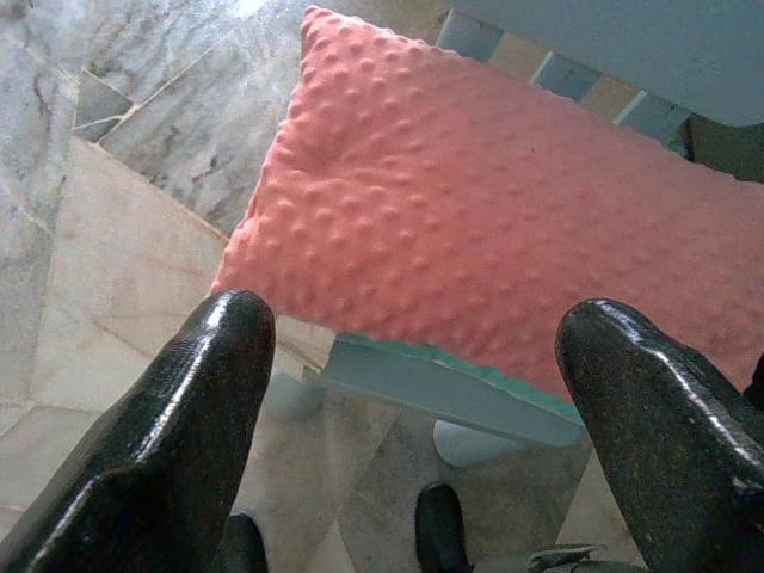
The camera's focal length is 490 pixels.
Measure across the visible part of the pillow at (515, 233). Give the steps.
True size ≈ 21.1 cm
Endpoints: (472, 362), (561, 98)
Size in pixels = √((561 - 472)² + (362 - 98)²) = 279 px
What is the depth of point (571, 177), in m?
0.333
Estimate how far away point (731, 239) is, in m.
0.356
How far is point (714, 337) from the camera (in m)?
0.341
